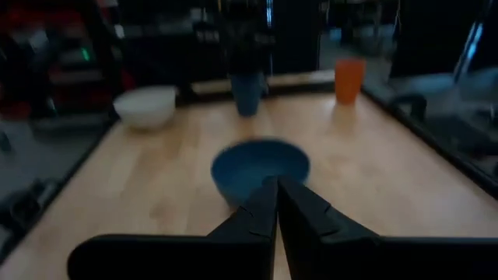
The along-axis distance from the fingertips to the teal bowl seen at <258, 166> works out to 0.301 m.
